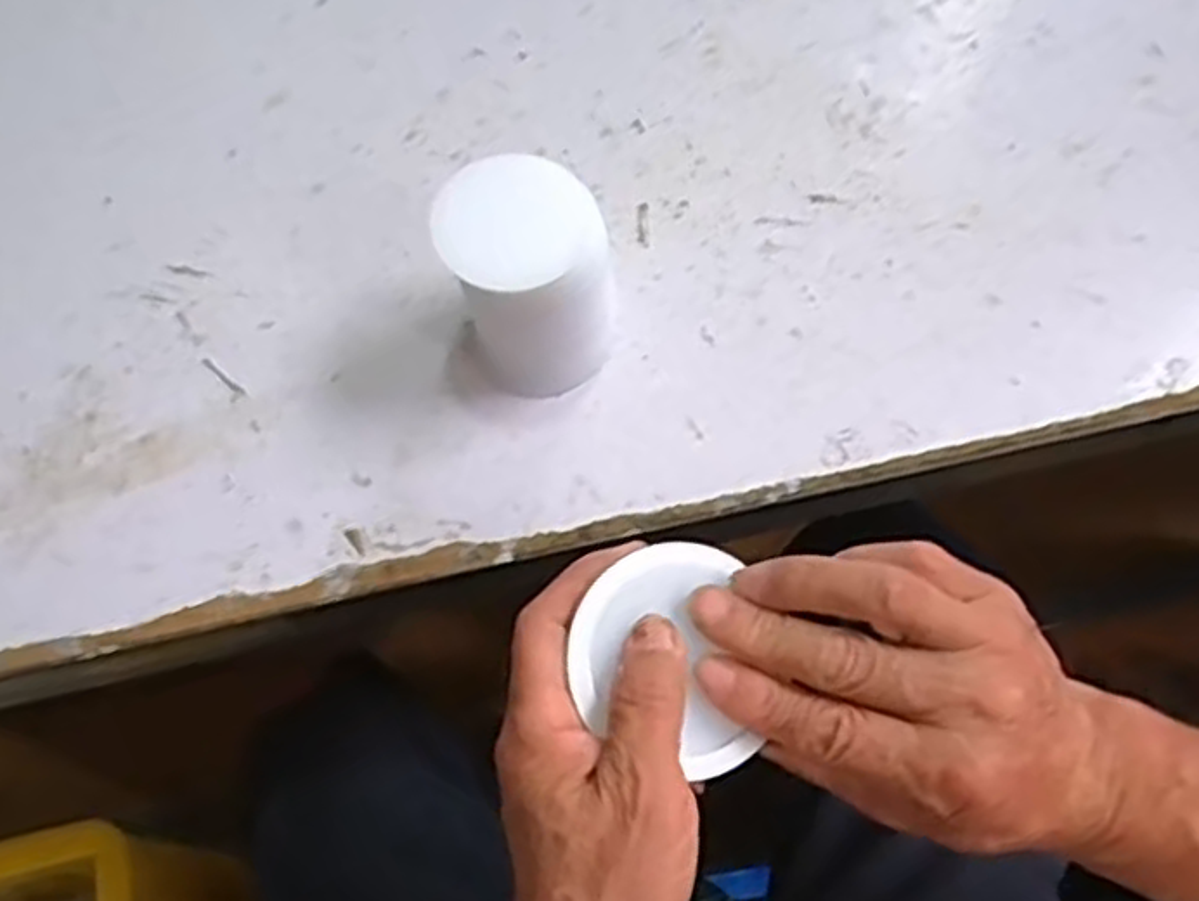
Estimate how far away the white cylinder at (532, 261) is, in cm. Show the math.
Edges: (523, 153), (523, 396)
Real span: about 9.6 cm
Span in the image = 396 - 153 = 243 px
Focal length: about 1060 px
Distance = focal length * real span / span in the image = 1060 * 9.6 / 243 = 41.9 cm
